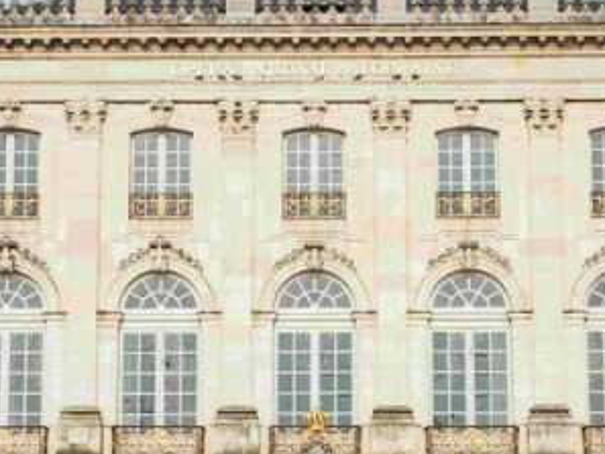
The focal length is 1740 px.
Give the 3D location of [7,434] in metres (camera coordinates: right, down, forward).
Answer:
(-5.78, 4.06, 33.89)

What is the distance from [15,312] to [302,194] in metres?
6.21

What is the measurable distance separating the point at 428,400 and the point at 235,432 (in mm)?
3847

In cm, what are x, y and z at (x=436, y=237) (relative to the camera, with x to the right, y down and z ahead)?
(269, 20, 3481)

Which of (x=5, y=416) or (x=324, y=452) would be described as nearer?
(x=324, y=452)

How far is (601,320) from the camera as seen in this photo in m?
34.5

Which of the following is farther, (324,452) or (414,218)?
(414,218)

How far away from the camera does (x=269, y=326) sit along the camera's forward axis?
34.4 m

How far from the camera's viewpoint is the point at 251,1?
3546 cm

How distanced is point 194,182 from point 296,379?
14.8ft

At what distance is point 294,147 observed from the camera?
3537 centimetres

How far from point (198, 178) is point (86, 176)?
2252 mm

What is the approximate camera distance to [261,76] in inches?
1393

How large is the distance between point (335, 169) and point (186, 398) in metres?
5.49

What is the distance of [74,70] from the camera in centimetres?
3550

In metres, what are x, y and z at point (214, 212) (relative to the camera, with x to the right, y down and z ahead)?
(-1.76, -0.28, 34.91)

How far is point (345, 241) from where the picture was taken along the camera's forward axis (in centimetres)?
3478

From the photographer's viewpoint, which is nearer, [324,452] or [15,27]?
[324,452]

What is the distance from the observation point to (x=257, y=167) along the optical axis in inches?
1385

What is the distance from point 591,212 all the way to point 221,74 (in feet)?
26.2

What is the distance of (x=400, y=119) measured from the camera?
3527cm
